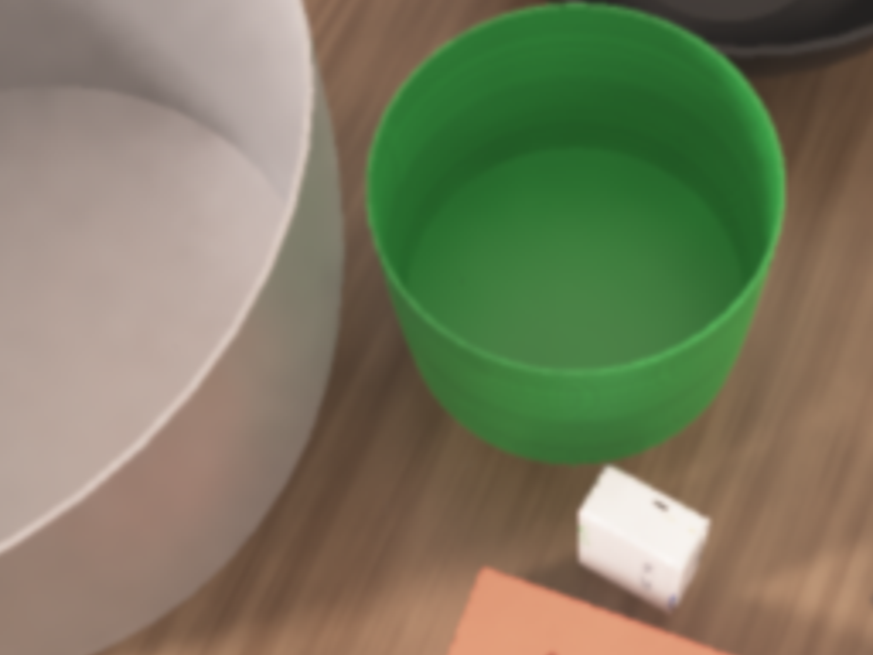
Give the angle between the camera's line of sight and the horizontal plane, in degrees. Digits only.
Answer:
67
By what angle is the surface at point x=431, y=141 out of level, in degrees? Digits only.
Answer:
88
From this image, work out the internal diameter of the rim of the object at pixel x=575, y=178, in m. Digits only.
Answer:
0.11
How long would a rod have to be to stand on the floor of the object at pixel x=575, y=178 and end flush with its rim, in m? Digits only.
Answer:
0.08
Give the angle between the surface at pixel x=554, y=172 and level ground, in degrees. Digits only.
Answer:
0
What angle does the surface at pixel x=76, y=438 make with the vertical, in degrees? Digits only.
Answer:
90
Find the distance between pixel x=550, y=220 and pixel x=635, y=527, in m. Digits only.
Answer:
0.13
